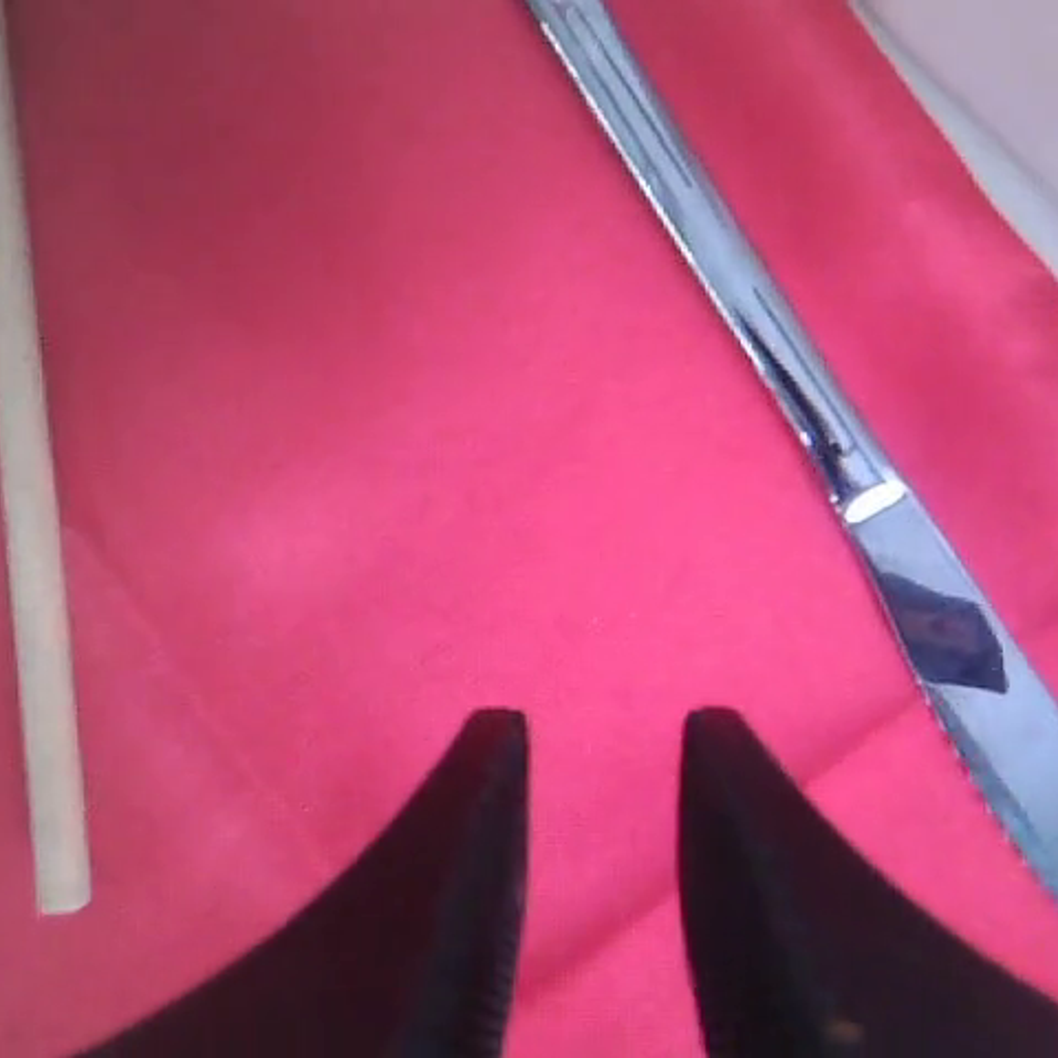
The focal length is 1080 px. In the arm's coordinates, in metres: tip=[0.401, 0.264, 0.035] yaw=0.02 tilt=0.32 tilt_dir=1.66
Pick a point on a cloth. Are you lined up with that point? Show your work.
Cloth: pixel (419, 446)
Where the gripper would land: (611, 691)
Offset right in the picture ≈ -0.030 m
Offset up in the picture ≈ 0.038 m
Picture right, in the arm's axes = (cos(yaw), sin(yaw)) = (cos(0.02), sin(0.02)) = (1.000, 0.020)
Picture up, in the arm's axes = (-sin(yaw), cos(yaw)) = (-0.020, 1.000)
Move = offset right · picture right + offset up · picture up = -0.030 · (1.000, 0.020) + 0.038 · (-0.020, 1.000) = (-0.031, 0.037) m
Goal = tip + move = (0.401, 0.264) + (-0.031, 0.037) = (0.370, 0.301) m
Distance to move = √((-0.031)² + 0.037²) = 0.048 m
Lined up (within 0.02 m)? 0.048 ≥ 0.02, so no
